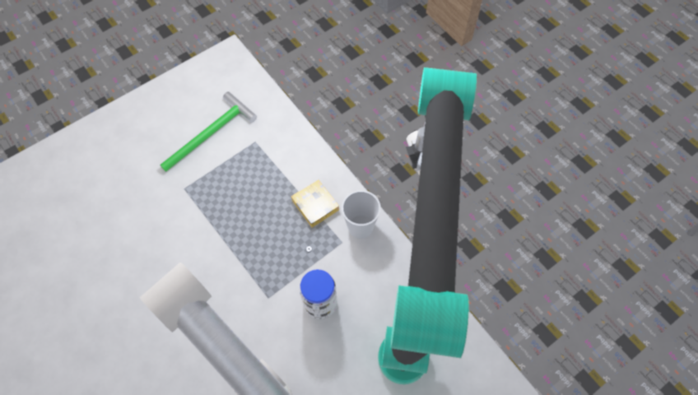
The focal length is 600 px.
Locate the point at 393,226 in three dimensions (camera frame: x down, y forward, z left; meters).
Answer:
(0.072, 1.468, -0.108)

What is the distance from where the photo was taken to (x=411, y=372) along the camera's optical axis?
1280mm

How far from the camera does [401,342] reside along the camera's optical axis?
2.522ft

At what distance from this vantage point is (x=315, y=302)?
125.1 cm

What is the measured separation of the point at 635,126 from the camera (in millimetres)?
2641

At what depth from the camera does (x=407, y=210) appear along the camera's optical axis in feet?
8.103

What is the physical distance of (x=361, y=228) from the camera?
1.370m

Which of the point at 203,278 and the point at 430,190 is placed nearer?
the point at 430,190

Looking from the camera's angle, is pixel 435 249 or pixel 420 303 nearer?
pixel 420 303

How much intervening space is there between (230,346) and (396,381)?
1.802 feet

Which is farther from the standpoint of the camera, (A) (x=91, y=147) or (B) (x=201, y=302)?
(A) (x=91, y=147)

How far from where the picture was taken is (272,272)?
4.648ft

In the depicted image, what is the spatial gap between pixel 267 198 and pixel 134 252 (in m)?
0.343

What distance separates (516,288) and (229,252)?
1.304 meters

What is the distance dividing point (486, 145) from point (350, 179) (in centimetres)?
124.4

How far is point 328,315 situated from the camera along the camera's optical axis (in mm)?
1352

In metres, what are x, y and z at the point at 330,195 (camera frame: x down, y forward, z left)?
(-0.005, 1.475, 0.046)
